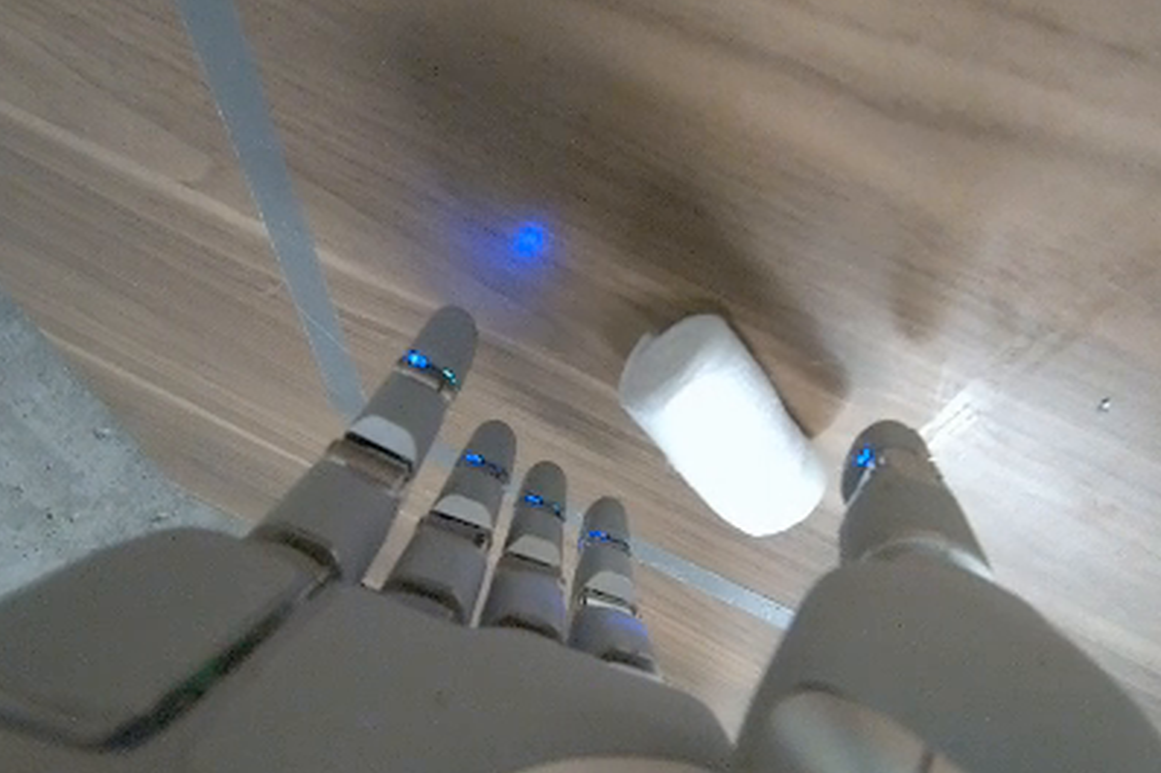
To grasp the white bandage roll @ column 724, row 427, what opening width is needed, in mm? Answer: 31 millimetres.
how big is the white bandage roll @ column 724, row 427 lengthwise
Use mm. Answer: 61 millimetres.
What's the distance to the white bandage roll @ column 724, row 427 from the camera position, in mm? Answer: 162 millimetres.
